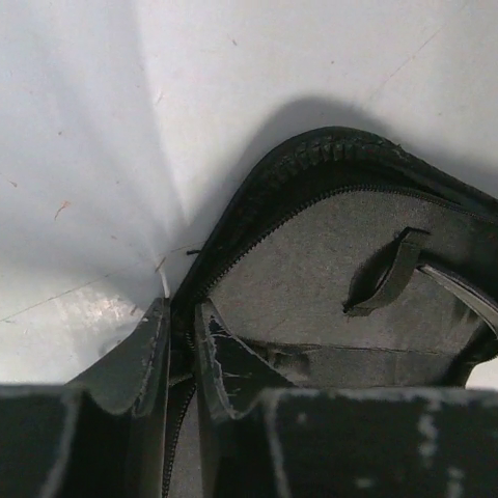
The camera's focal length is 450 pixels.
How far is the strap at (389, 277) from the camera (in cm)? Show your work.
Real size: about 4.4 cm
Edges: (359, 316), (426, 232)
Size in the image = sqrt((426 - 359)^2 + (316 - 232)^2) = 107 px
Depth = focal length * real size / size in the image = 450 * 4.4 / 107 = 18.5 cm
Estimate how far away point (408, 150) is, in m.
0.152
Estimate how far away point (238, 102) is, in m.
0.116
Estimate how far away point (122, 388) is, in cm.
7.4
